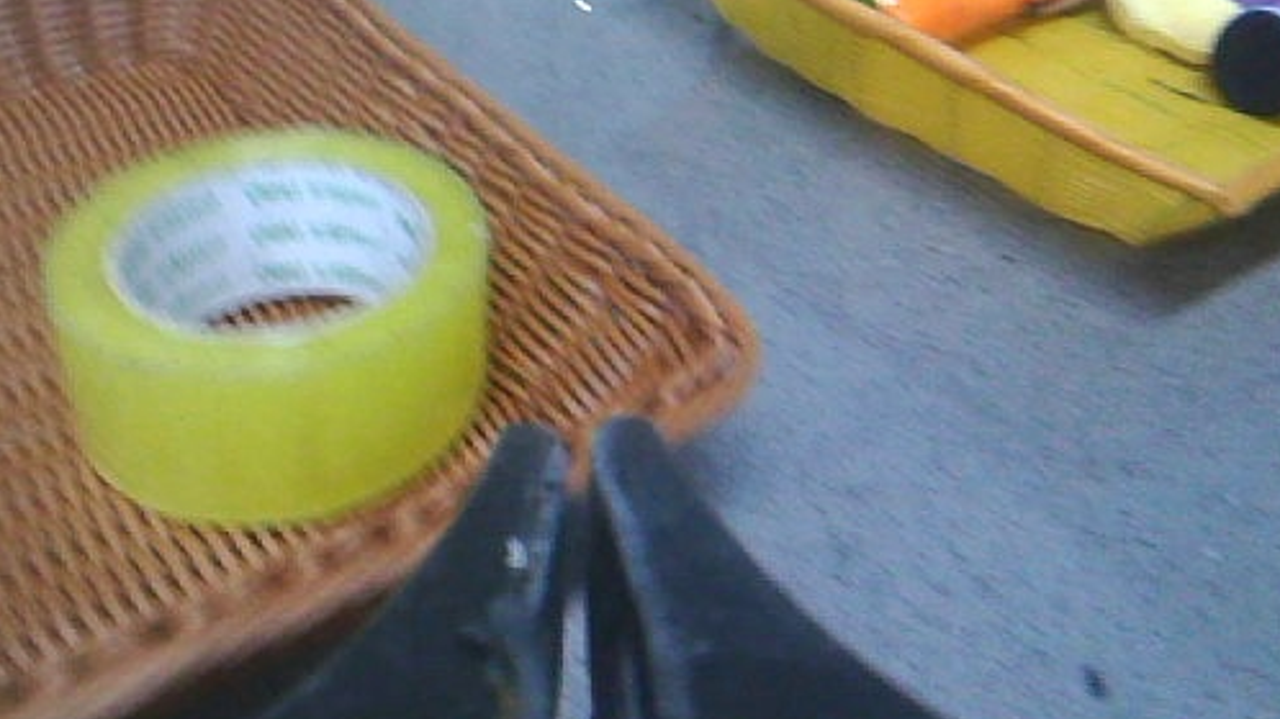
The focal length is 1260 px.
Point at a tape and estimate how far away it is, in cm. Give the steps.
Location: (299, 419)
Edges: (55, 327), (484, 327)
Apparent span = 484 - 55 = 429 px
Real span: about 10.1 cm
Distance = focal length * real span / apparent span = 1260 * 10.1 / 429 = 29.7 cm
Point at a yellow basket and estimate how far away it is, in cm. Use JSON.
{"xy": [1150, 175], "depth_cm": 40.0}
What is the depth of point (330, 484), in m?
0.300
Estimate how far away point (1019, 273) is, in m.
0.449
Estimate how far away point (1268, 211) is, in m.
0.497
